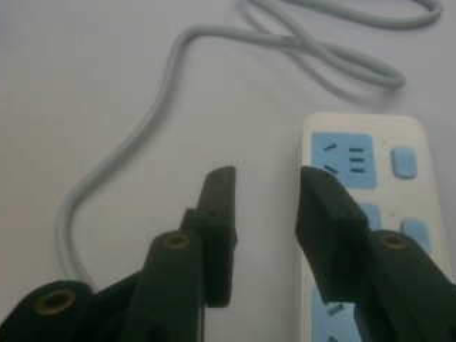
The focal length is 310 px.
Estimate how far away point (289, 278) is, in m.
0.175
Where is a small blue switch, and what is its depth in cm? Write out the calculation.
Pixel: (403, 153)
Edges: (392, 164), (414, 162)
Apparent span = sqrt((414 - 392)^2 + (164 - 162)^2) = 22 px
True span: about 1.2 cm
Depth = focal length * true span / apparent span = 310 * 1.2 / 22 = 16.9 cm
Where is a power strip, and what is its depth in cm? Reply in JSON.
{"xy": [368, 147], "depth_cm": 17.3}
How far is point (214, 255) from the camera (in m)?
0.073
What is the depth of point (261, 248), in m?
0.182
